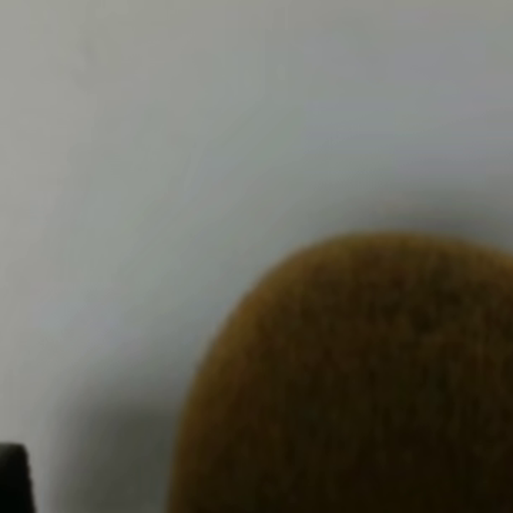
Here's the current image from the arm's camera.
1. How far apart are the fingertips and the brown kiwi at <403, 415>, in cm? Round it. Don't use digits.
Three centimetres.
